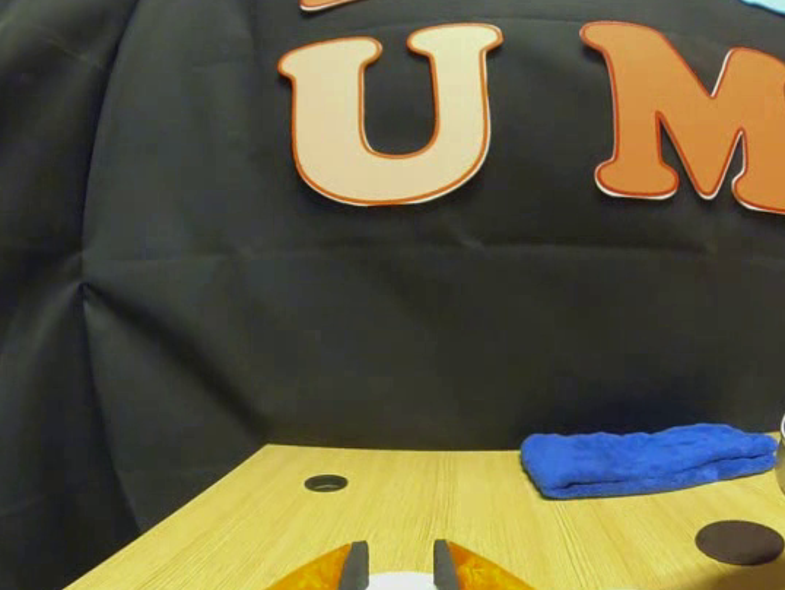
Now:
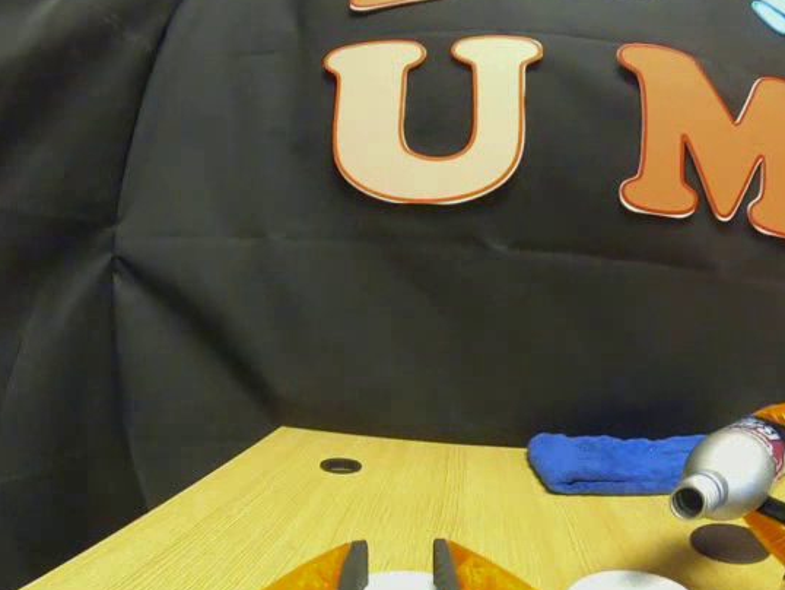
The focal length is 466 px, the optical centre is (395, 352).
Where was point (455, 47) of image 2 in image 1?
[412, 39]
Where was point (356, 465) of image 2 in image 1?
[342, 481]
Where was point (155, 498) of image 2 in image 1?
[144, 524]
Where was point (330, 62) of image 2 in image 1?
[284, 65]
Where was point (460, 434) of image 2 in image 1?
[450, 440]
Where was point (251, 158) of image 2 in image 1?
[211, 171]
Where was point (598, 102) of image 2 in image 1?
[565, 85]
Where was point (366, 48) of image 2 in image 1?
[321, 49]
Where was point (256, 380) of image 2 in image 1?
[236, 400]
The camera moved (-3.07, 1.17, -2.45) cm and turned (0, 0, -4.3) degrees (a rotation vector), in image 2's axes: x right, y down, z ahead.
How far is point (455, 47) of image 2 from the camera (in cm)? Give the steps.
In image 1: (412, 39)
Lens distortion: too large to triangulate
Depth by eye ≈ 56.3 cm
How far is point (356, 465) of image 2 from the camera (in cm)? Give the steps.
In image 1: (342, 481)
Lens distortion: too large to triangulate
Depth by eye ≈ 63.8 cm
